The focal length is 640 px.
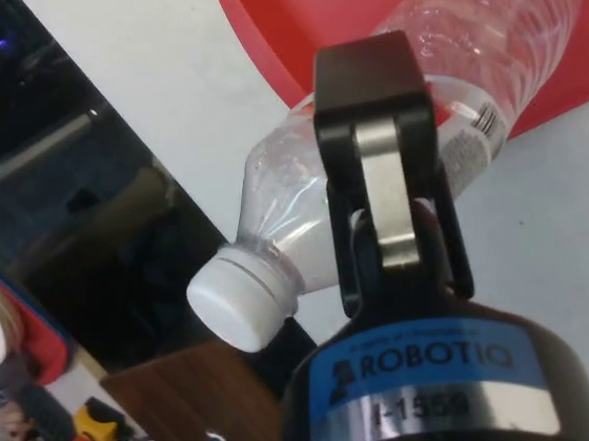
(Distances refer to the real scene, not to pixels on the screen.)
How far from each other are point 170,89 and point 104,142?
1492 millimetres

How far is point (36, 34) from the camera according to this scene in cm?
136.7

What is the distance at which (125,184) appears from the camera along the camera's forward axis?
2.048 m

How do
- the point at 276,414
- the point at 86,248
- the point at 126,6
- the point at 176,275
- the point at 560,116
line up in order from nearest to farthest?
the point at 560,116 → the point at 126,6 → the point at 276,414 → the point at 86,248 → the point at 176,275

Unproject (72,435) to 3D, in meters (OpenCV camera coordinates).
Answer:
(-0.467, 0.452, 1.359)

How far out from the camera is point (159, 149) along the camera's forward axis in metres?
0.626

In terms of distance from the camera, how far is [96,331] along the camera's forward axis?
1798 millimetres

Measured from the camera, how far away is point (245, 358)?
34.26 inches

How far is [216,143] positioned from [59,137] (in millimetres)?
1061

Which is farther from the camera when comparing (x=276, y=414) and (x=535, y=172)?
(x=276, y=414)

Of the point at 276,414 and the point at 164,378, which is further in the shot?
the point at 164,378

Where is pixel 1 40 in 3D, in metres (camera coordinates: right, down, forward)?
(-0.597, -0.368, 1.327)

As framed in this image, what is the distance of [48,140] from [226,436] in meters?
0.865

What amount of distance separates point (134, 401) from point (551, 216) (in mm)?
840

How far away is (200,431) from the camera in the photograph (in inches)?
40.75

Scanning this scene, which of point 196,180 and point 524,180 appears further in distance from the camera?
point 196,180

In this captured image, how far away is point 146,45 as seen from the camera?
0.557 meters

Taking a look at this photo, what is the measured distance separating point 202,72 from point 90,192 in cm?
173.4

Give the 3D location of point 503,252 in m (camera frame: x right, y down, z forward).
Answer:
(0.164, 0.025, 0.501)

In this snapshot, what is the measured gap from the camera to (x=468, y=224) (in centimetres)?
50.1

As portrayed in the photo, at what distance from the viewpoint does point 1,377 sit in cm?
114.5

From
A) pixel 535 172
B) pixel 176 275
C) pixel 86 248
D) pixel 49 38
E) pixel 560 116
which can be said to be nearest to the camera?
pixel 560 116

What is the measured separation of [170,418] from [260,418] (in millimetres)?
214
